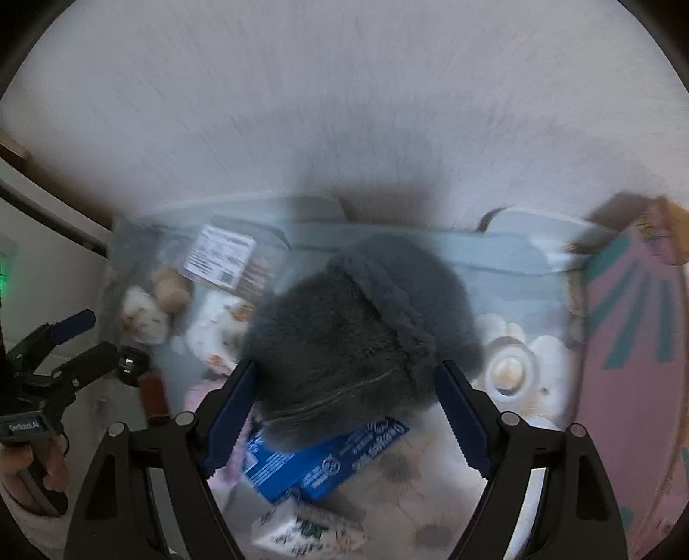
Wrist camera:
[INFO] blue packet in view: Y
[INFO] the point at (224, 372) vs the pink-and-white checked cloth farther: pink-and-white checked cloth not found
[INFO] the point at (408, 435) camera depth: 14.1 cm
